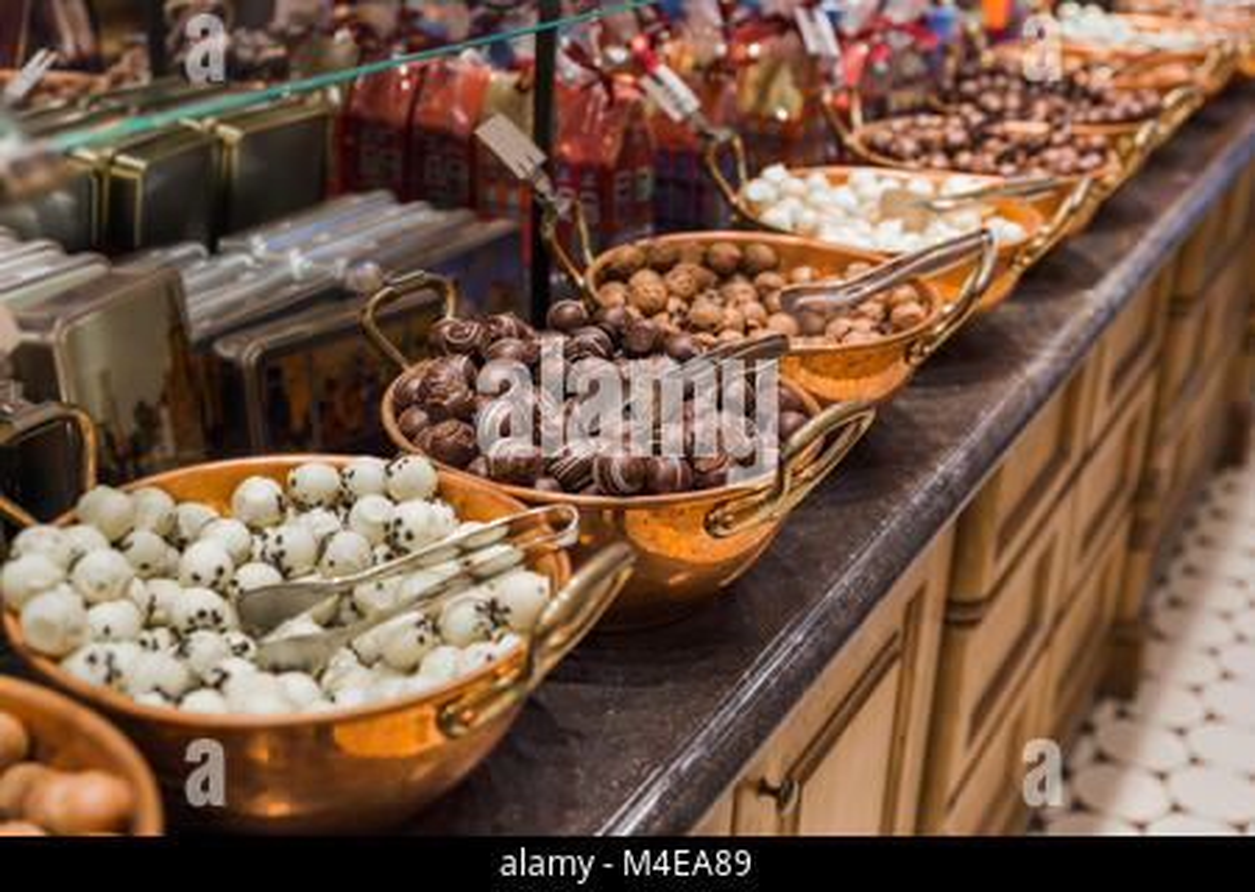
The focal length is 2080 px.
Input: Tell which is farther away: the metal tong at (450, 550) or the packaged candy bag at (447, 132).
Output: packaged candy bag
